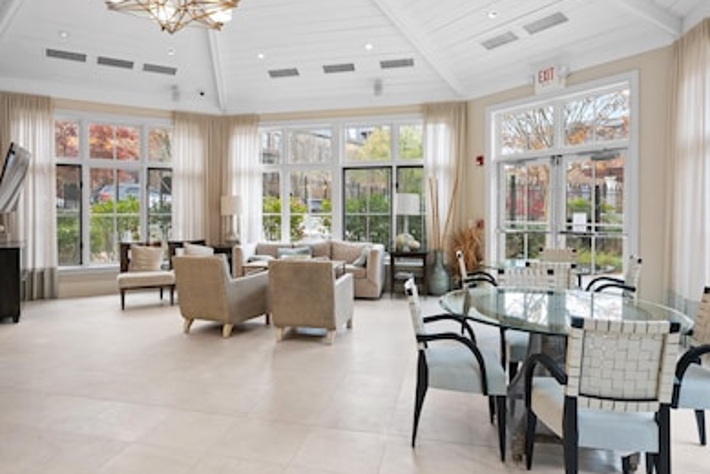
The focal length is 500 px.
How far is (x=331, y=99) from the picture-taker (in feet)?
26.5

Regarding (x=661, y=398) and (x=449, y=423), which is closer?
(x=661, y=398)

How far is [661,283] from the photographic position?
17.1 ft

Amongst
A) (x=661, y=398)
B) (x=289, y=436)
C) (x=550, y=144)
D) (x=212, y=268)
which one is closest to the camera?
(x=661, y=398)

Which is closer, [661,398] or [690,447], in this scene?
[661,398]

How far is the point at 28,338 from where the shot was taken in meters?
4.84

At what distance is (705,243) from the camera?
4506mm

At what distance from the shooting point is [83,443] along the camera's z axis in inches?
106

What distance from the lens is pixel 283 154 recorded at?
846 cm

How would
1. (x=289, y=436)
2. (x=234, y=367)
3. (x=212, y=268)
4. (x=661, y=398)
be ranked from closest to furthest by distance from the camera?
1. (x=661, y=398)
2. (x=289, y=436)
3. (x=234, y=367)
4. (x=212, y=268)

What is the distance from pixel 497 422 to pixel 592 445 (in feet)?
2.79

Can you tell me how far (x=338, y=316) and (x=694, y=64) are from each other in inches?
152

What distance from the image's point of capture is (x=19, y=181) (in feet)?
19.0

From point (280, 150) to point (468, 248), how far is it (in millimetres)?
3516

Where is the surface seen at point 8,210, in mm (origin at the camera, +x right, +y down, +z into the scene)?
(-4502, -346, 6217)

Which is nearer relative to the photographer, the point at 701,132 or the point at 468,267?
the point at 701,132

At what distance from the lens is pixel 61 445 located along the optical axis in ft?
8.72

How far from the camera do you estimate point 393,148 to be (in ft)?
26.5

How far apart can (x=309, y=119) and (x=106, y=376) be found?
17.9 feet

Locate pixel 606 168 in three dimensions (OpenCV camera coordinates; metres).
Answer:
(2.78, -0.77, 5.79)

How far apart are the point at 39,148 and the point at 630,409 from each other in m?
7.57

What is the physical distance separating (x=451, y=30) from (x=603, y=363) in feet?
17.1

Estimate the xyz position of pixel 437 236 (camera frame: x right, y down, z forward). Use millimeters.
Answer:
(1206, -27, 7703)
